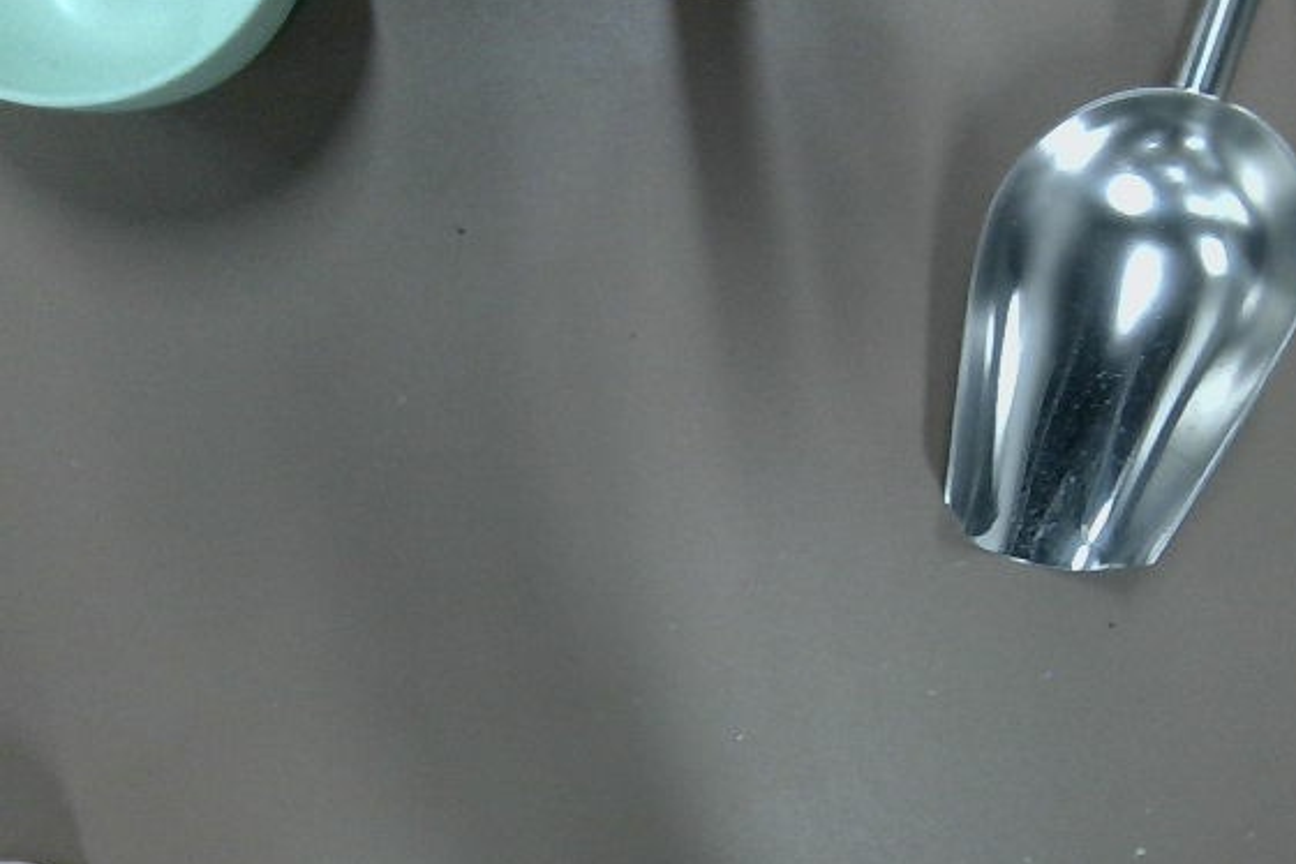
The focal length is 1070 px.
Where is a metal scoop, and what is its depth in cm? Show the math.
Location: (1146, 259)
Endpoints: (1006, 182), (1287, 338)
Size in the image = √((1287 - 1006)² + (338 - 182)²) = 321 px
Actual size ≈ 9.7 cm
Distance from the camera = focal length × actual size / size in the image = 1070 × 9.7 / 321 = 32.3 cm
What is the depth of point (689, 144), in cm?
34.2
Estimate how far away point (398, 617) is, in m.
0.355
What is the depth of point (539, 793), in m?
0.360
